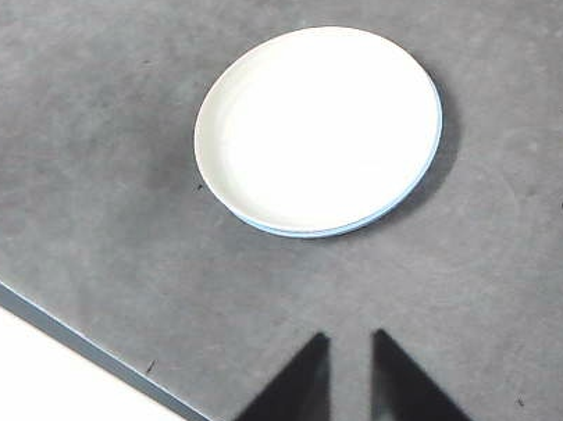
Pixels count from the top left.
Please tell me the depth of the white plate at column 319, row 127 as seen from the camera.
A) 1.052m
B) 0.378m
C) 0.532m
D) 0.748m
C
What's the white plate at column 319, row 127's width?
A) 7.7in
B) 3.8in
A
